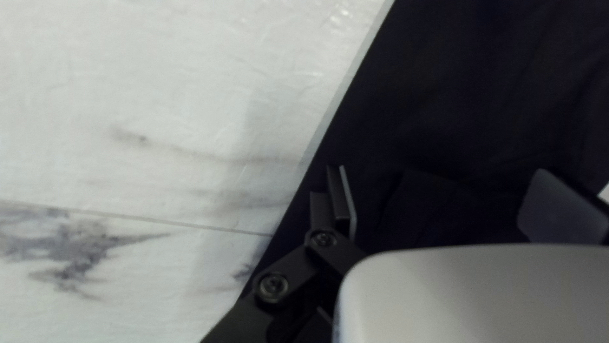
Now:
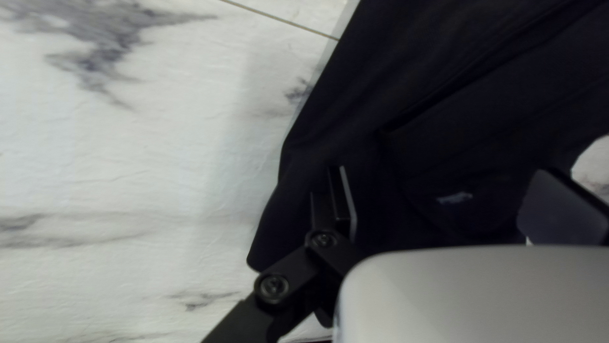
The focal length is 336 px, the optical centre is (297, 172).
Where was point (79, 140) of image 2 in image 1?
[53, 325]
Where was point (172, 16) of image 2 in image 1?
[133, 238]
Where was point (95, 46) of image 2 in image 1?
[70, 263]
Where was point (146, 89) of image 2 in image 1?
[111, 285]
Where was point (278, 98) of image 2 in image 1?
[226, 278]
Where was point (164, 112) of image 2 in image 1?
[127, 299]
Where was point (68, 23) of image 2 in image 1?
[48, 252]
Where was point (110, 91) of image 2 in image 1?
[81, 290]
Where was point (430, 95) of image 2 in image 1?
hidden
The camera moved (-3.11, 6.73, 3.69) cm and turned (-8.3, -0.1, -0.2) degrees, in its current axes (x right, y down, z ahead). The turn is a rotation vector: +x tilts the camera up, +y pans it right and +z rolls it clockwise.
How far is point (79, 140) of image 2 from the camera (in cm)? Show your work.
Same point in image 1: (53, 325)
Lens distortion: small
Corrected for the turn = (53, 325) rotated by (8.3, 0.1, 0.2) degrees = (66, 269)
Parallax in y = 269 - 140 = 129 px
Pixels from centre = 269 - 172 = 97 px
Depth = (focal length * move down - pixels from centre * move ahead) / parallax = (336 * 6.73 - 97 * 3.69) / 129 = (2261.28 - 357.93) / 129 = 1903.35 / 129 = 14.8 cm
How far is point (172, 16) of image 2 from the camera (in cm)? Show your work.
Same point in image 1: (133, 238)
Lens distortion: small
Corrected for the turn = (133, 238) rotated by (8.3, 0.1, 0.2) degrees = (136, 188)
Parallax in y = 188 - 16 = 172 px
Pixels from centre = 188 - 172 = 16 px
Depth = (focal length * move down - pixels from centre * move ahead) / parallax = (336 * 6.73 - 16 * 3.69) / 172 = (2261.28 - 59.04) / 172 = 2202.24 / 172 = 12.8 cm
